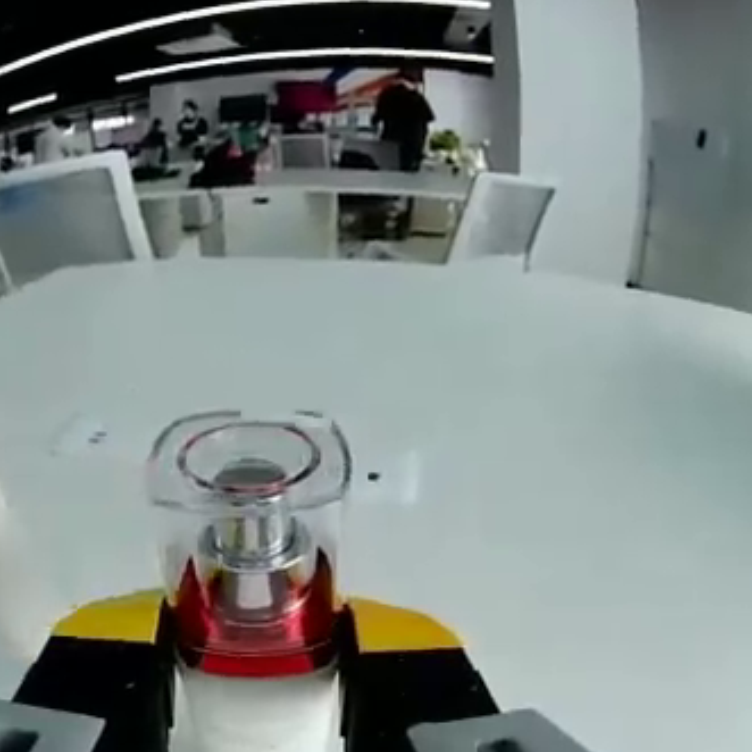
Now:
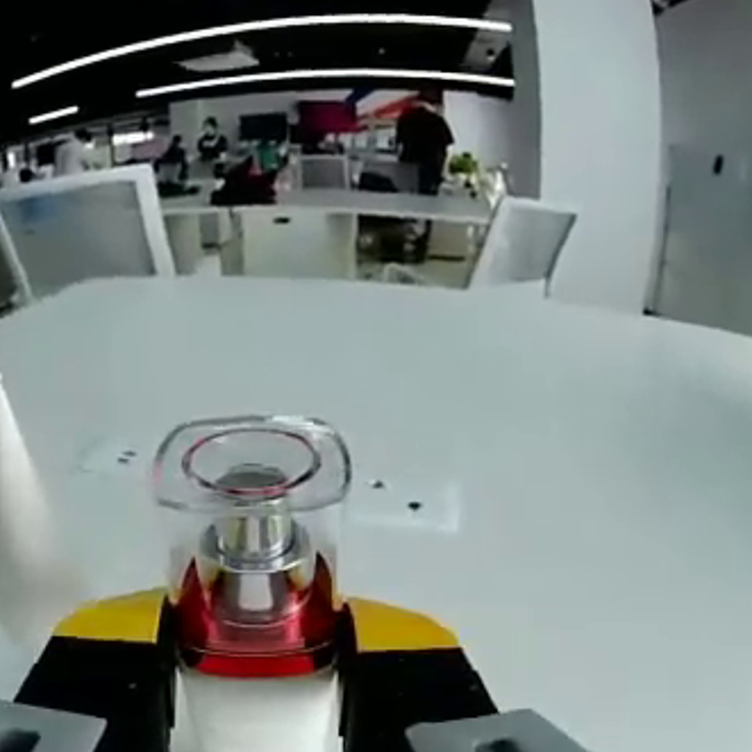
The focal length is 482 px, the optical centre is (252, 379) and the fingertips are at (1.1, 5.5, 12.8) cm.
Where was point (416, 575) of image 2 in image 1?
[390, 553]
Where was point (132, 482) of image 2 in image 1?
[106, 464]
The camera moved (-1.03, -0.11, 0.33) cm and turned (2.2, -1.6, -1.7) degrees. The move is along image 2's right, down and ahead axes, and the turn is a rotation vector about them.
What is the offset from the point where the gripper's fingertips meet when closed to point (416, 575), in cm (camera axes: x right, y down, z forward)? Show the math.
In image 1: (390, 553)
Lens distortion: too large to triangulate
Depth by eye ~ 25.5 cm
Right of the camera ~ 9.7 cm
Down from the camera ~ 11.6 cm
From the fingertips = (right, down, depth) - fingertips = (9.7, 11.6, 25.5) - (1.1, 5.5, 12.8) = (8.6, 6.1, 12.7) cm
Is that point where the fingertips would close? no
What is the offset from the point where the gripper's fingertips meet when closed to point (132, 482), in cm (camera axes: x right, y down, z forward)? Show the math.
In image 1: (106, 464)
Lens distortion: too large to triangulate
Depth by eye ~ 35.2 cm
Right of the camera ~ -9.1 cm
Down from the camera ~ 7.9 cm
From the fingertips = (right, down, depth) - fingertips = (-9.1, 7.9, 35.2) - (1.1, 5.5, 12.8) = (-10.2, 2.4, 22.4) cm
Is that point where the fingertips would close? no
